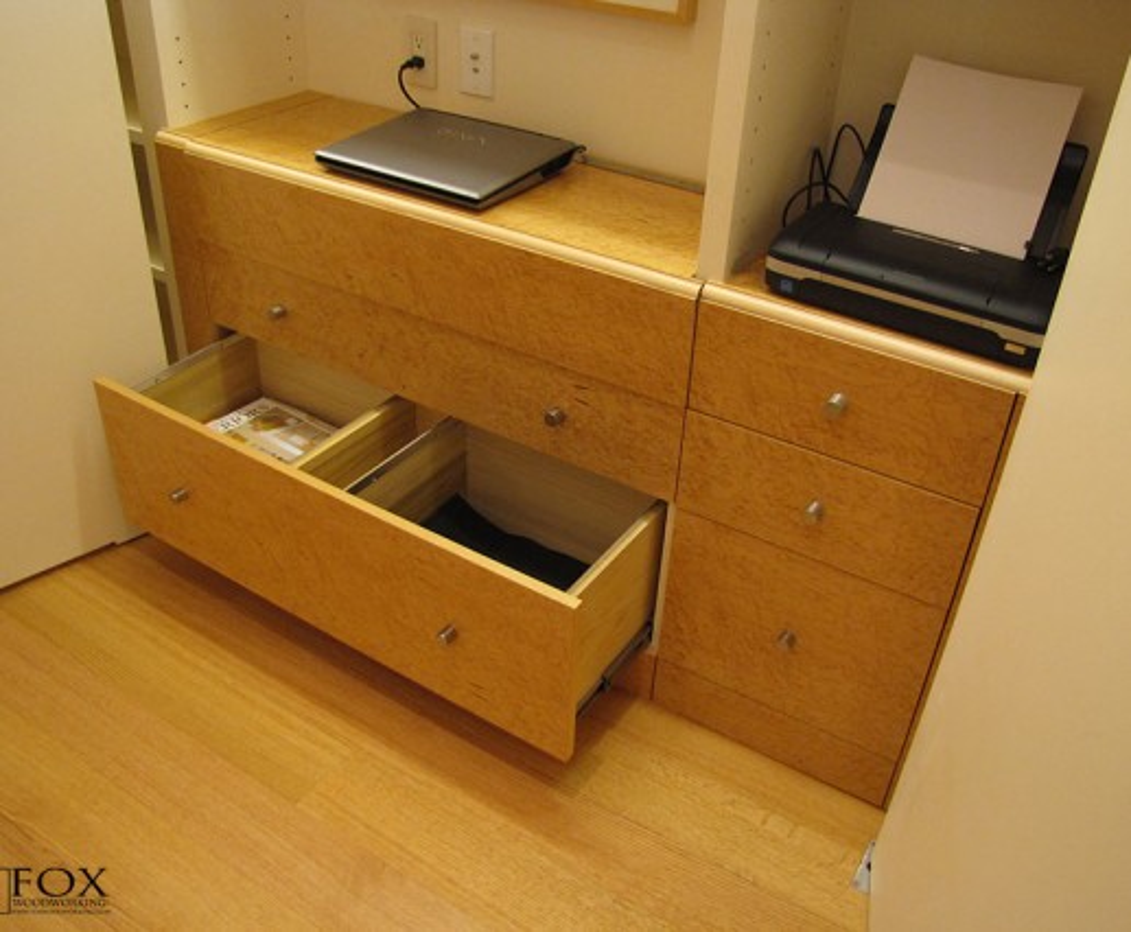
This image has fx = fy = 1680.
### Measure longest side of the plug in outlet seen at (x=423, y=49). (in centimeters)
I'd guess 11.5 cm.

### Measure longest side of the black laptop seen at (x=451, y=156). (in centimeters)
I'd guess 38.5 cm.

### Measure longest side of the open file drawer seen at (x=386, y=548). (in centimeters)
I'd guess 89.6 cm.

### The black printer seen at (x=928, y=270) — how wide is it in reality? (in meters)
Maybe 0.378 m.

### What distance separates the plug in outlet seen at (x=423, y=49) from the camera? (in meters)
I'd say 2.750 m.

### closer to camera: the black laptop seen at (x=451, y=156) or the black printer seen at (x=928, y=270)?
The black printer is closest.

